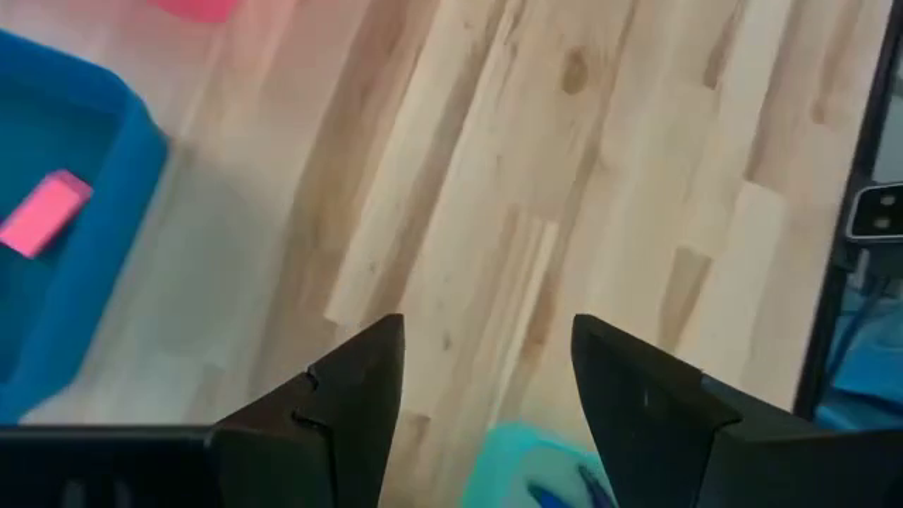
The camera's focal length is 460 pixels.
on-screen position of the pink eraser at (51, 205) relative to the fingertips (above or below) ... above
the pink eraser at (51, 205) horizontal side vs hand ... left
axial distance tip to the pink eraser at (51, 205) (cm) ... 15.5
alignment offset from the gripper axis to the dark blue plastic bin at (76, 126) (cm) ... left: 23.7, up: 3.7
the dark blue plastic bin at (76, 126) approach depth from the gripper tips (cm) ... 18.3
